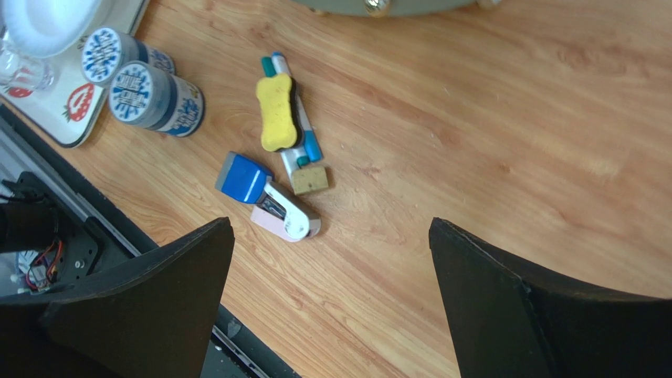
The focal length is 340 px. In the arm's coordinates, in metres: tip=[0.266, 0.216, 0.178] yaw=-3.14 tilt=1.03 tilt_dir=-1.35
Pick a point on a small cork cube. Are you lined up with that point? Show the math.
Small cork cube: pixel (308, 177)
Going straight down, the gripper lands at: (395, 226)
Gap right in the image ≈ -0.075 m
Gap up in the image ≈ 0.045 m
Image right, in the arm's axes = (cos(yaw), sin(yaw)) = (cos(-3.14), sin(-3.14)) = (-1.000, -0.002)
Image up, in the arm's axes = (-sin(yaw), cos(yaw)) = (0.002, -1.000)
Move = gap right × image right + gap up × image up = -0.075 × (-1.000, -0.002) + 0.045 × (0.002, -1.000) = (0.075, -0.045) m
Goal = tip + move = (0.266, 0.216) + (0.075, -0.045) = (0.341, 0.171) m
Length of the move = √(0.075² + (-0.045)²) = 0.087 m
Lined up (within 0.02 m)? 0.087 ≥ 0.02, so no
